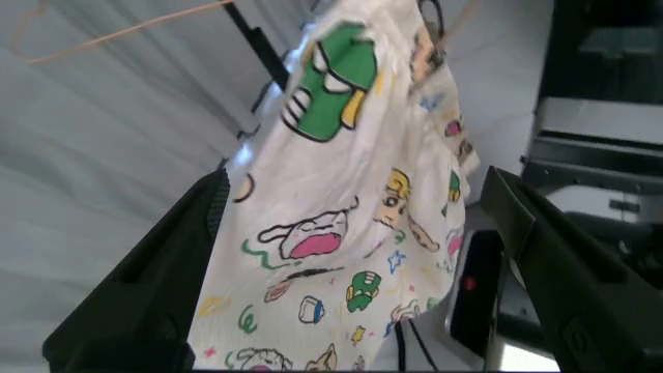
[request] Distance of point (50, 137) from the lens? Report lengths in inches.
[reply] Roughly 39.5 inches.
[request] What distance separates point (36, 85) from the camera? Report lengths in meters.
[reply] Roughly 0.939 meters.
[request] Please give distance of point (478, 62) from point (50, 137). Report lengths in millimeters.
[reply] Roughly 1539 millimeters.
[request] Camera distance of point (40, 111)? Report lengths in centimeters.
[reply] Roughly 96.6 centimeters.
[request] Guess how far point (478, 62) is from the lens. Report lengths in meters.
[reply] Roughly 1.360 meters.
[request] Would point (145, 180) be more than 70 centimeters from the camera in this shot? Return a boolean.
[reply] True
